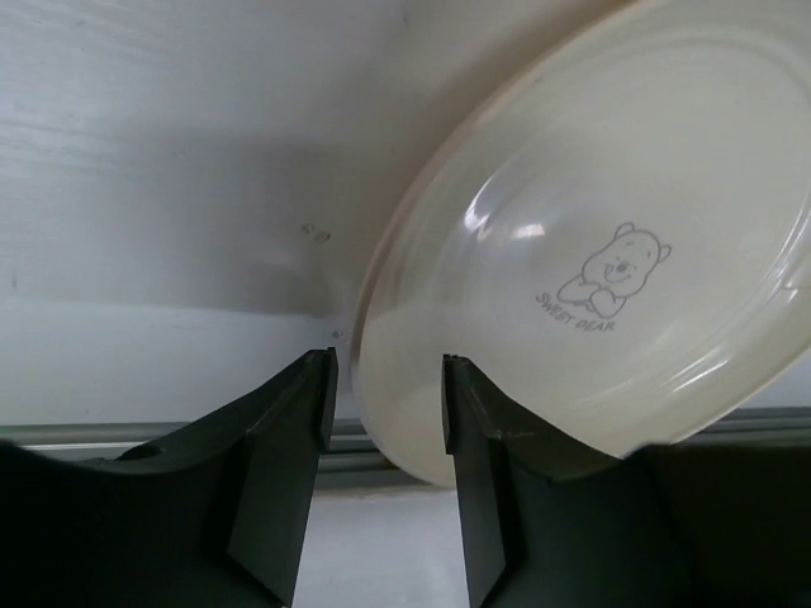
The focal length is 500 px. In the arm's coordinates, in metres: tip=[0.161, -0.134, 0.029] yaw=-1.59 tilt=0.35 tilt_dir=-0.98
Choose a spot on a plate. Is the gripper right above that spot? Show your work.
Plate: at (601, 241)
Going straight down, the gripper lands at: (373, 330)
Gap right in the image: about 0.081 m
Gap up in the image: about 0.019 m
Image right, in the arm's axes = (cos(yaw), sin(yaw)) = (cos(-1.59), sin(-1.59)) = (-0.019, -1.000)
Image up, in the arm's axes = (-sin(yaw), cos(yaw)) = (1.000, -0.019)
Move = gap right * image right + gap up * image up = 0.081 * (-0.019, -1.000) + 0.019 * (1.000, -0.019) = (0.017, -0.081) m
Goal = tip + move = (0.161, -0.134) + (0.017, -0.081) = (0.178, -0.215) m
Distance to move = sqrt(0.017^2 + (-0.081)^2) = 0.083 m
Lined up (within 0.02 m)? 0.083 >= 0.02, so no
